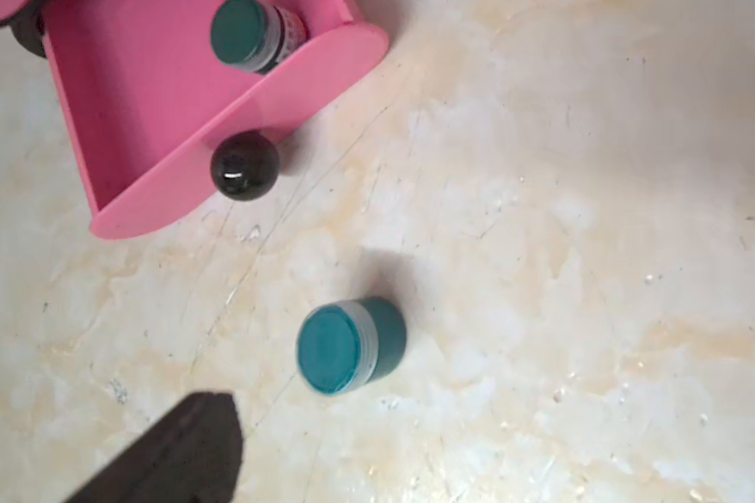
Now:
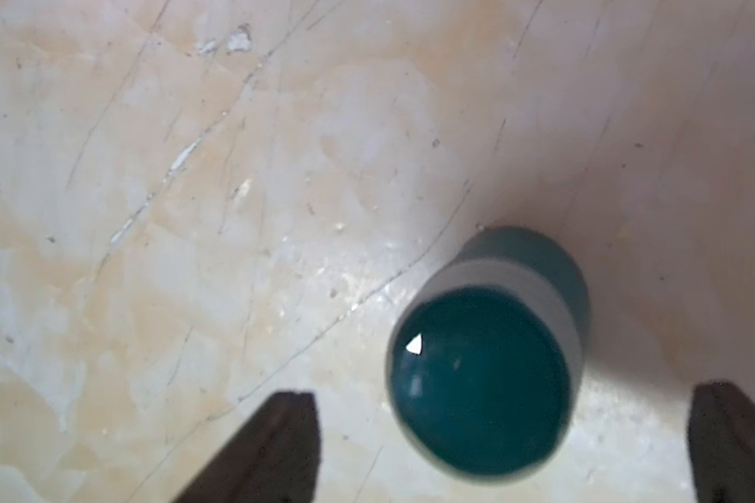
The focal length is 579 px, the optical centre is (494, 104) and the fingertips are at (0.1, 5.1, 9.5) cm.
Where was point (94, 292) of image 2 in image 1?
[189, 380]
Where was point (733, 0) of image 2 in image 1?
[444, 173]
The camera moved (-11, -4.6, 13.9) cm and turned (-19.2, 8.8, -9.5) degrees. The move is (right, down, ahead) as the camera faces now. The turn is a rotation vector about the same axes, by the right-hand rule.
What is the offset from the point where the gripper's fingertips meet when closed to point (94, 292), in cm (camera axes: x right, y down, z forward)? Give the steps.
Match in image 1: (189, 380)
Lens distortion: small, but non-square pixels can throw off triangulation
Estimated depth ≈ 15.7 cm
Right of the camera ≈ -10.9 cm
Down from the camera ≈ 4.8 cm
From the fingertips = (right, down, depth) - fingertips = (-10.9, 4.8, 15.7) - (0.1, 5.1, 9.5) = (-11.0, -0.3, 6.2) cm
Between the fingers? no
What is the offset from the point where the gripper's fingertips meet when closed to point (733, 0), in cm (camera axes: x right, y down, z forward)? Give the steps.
Match in image 1: (444, 173)
Lens distortion: small
Corrected for the turn = (444, 173) rotated by (19.2, -8.8, 9.5) degrees = (355, -41)
Shift in x = 355 - 733 = -378 px
Pixels from centre = 355 - 494 = -139 px
Depth = (focal length * move right - pixels from centre * move ahead) / shift = (579 * (-11) - (-139) * 13.9) / (-378) = (-6369 - (-1932.1)) / (-378) = -4436.9 / (-378) = 11.7 cm
Right of the camera = (x - centre x) * depth / focal length = (733 - 494) * 11.7 / 579 = 4.8 cm
Down from the camera = (y - centre y) * depth / focal length = (0 - 104) * 11.7 / 579 = -2.1 cm
From the fingertips = (right, down, depth) - fingertips = (4.8, -2.1, 11.7) - (0.1, 5.1, 9.5) = (4.7, -7.2, 2.2) cm
Between the fingers? no
